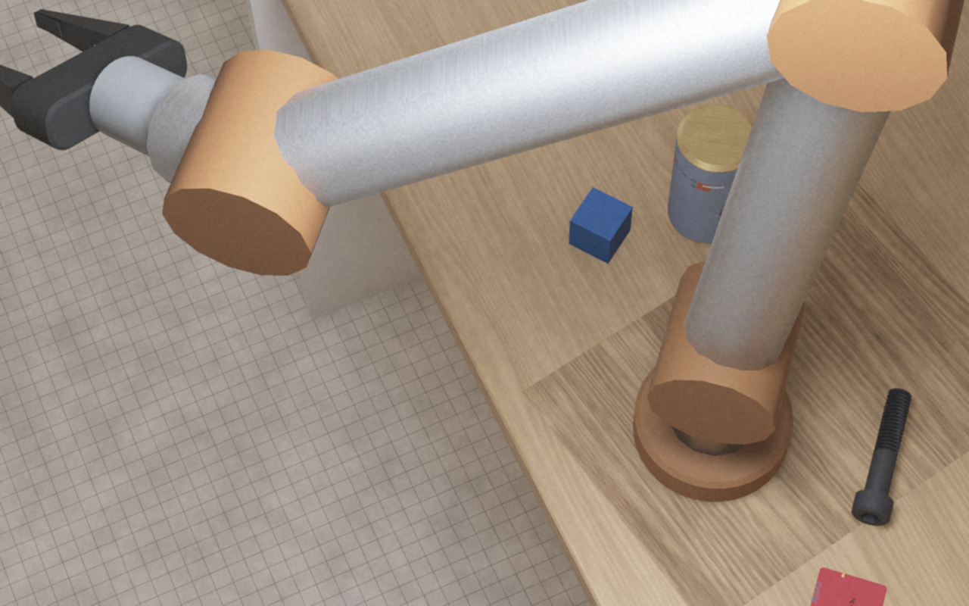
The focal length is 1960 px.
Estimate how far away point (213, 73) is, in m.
2.768
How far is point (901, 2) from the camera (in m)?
1.003
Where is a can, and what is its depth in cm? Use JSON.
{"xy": [705, 168], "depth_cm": 158.5}
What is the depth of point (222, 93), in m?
1.209
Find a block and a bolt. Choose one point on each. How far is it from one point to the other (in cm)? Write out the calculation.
Block: at (600, 225), depth ≈ 165.3 cm
Bolt: at (883, 462), depth ≈ 156.0 cm
Difference across the image ≈ 29.2 cm
Depth difference = 165.3 − 156.0 = 9.3 cm
Total distance = √(difference across the image² + depth difference²) = √(29.2² + 9.3²) = 30.6 cm
